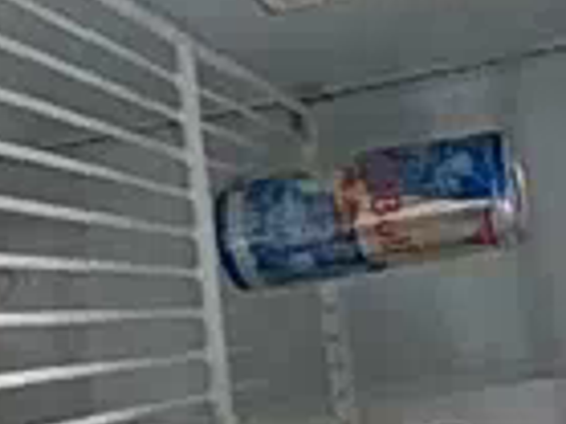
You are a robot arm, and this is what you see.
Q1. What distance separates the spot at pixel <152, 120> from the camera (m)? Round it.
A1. The spot at pixel <152, 120> sits about 0.40 m away.

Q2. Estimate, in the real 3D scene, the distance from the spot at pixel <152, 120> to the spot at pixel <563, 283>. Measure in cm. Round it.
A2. Around 26 cm.

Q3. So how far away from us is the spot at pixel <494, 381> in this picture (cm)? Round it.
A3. 52 cm, roughly.

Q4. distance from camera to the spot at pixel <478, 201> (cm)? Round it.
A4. The camera is 36 cm from the spot at pixel <478, 201>.

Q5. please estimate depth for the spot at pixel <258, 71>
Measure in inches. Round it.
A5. Estimated at 19 in.

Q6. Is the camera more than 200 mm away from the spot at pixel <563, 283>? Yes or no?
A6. yes

